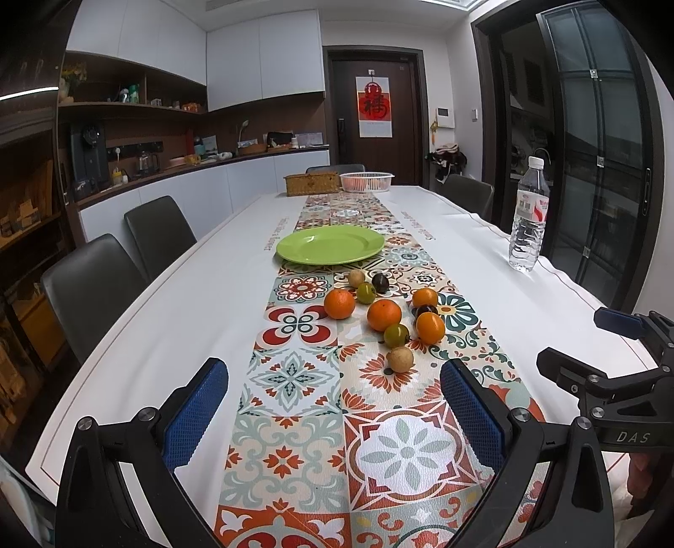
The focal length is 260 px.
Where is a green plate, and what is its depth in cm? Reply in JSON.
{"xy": [340, 244], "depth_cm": 55.2}
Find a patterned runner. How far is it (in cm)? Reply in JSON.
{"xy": [347, 452], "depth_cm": 17.7}
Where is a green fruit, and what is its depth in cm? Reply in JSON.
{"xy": [396, 335], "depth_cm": 26.7}
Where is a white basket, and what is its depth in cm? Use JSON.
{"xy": [361, 181], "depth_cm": 113.6}
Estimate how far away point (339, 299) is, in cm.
31.9
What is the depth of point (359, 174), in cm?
127.6
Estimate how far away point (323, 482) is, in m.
0.153
